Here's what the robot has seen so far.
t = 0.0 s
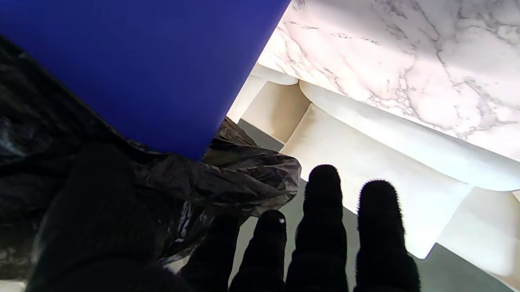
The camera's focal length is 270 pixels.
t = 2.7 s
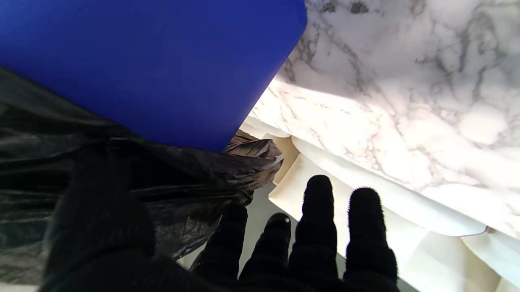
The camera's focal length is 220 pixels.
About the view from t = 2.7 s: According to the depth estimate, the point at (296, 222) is 0.518 m from the camera.
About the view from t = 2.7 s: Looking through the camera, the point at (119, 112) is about 0.096 m away.
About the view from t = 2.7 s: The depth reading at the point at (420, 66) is 0.174 m.
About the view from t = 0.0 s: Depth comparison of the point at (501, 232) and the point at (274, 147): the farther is the point at (274, 147).
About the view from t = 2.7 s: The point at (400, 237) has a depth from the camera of 0.441 m.
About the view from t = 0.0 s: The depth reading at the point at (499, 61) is 0.216 m.
